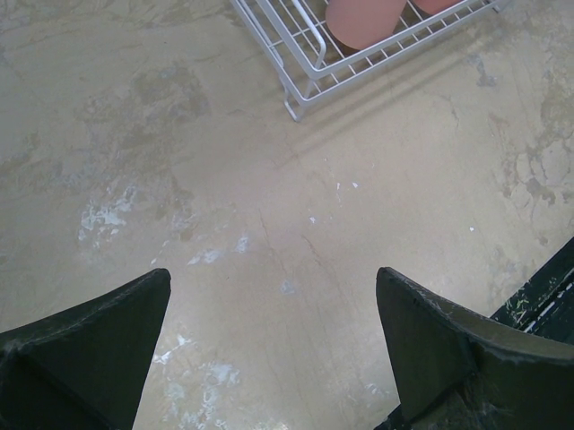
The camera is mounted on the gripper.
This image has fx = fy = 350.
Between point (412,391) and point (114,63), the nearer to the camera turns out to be point (412,391).
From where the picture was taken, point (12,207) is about 36.2 cm away.
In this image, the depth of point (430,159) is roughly 46.2 cm.
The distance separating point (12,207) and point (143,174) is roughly 13.6 cm.
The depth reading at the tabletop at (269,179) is 41.7 cm.
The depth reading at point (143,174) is 39.3 cm.
